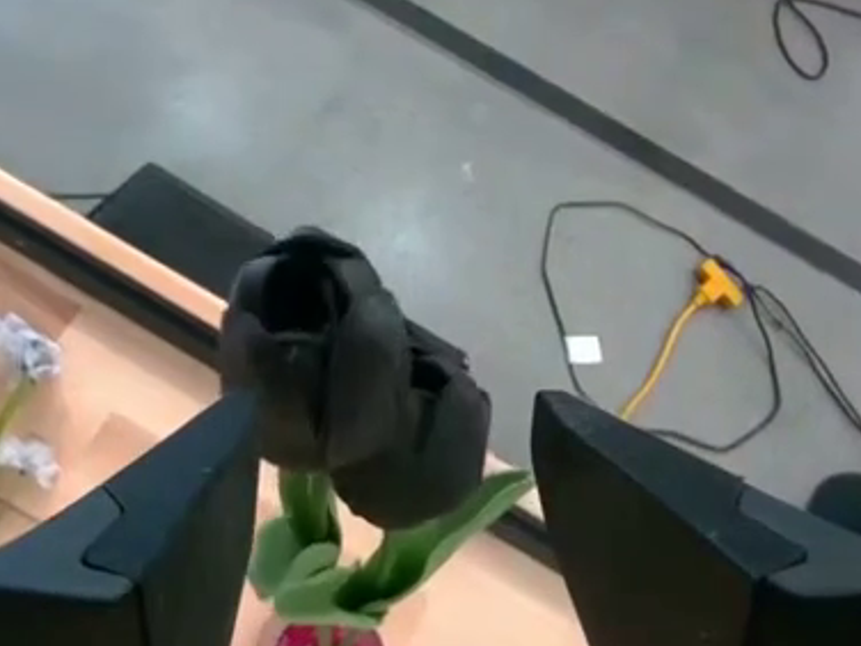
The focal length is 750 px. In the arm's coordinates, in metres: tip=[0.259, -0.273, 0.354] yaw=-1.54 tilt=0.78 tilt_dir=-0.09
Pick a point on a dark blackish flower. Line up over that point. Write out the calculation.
Dark blackish flower: pixel (349, 392)
Going straight down, the gripper lands at: (375, 478)
Offset right in the picture: about -0.009 m
Offset up in the picture: about 0.009 m
Picture right, in the arm's axes = (cos(yaw), sin(yaw)) = (cos(-1.54), sin(-1.54)) = (0.031, -1.000)
Picture up, in the arm's axes = (-sin(yaw), cos(yaw)) = (1.000, 0.031)
Move = offset right * picture right + offset up * picture up = -0.009 * (0.031, -1.000) + 0.009 * (1.000, 0.031) = (0.009, 0.009) m
Goal = tip + move = (0.259, -0.273) + (0.009, 0.009) = (0.268, -0.264) m
Distance to move = sqrt(0.009^2 + 0.009^2) = 0.013 m
Lined up already (within 0.02 m)? 0.013 < 0.02, so yes
